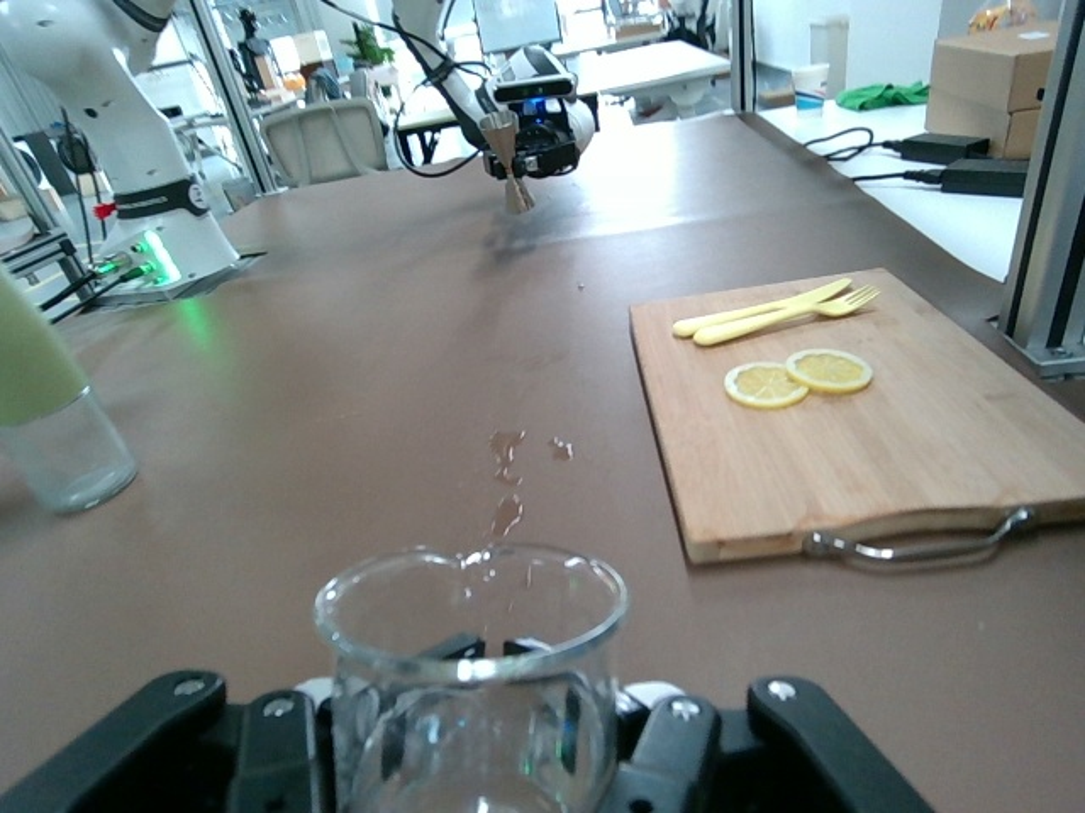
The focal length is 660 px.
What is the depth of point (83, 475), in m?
0.51
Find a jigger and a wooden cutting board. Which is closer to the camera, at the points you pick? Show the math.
Jigger: pixel (499, 126), depth ≈ 84.7 cm
Wooden cutting board: pixel (951, 441), depth ≈ 38.4 cm
Comparison: 38.4 < 84.7
Closer: wooden cutting board
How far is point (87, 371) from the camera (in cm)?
77.7
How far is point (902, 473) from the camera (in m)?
0.37
